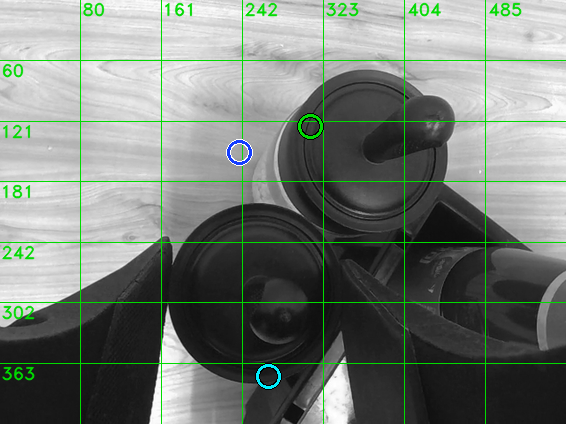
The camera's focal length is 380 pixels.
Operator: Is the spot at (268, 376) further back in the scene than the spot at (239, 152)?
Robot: no
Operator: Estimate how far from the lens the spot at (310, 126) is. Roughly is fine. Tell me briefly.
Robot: 138 mm.
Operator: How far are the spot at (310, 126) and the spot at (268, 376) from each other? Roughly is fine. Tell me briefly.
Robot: About 86 mm.
